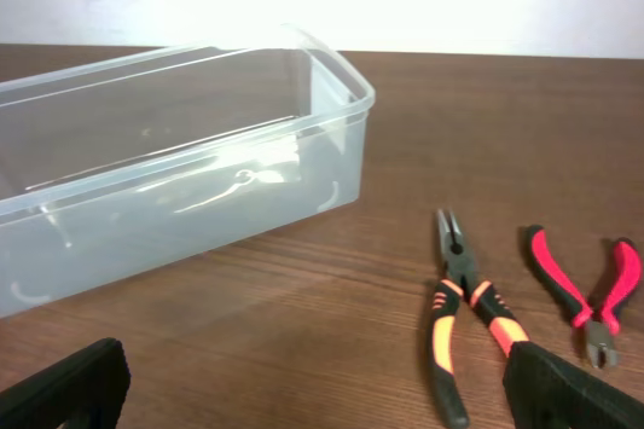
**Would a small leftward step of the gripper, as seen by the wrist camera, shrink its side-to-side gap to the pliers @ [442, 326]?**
No.

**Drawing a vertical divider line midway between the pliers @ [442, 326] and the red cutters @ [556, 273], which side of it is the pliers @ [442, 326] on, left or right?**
Left.

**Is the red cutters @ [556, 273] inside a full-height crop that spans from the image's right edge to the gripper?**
Yes.

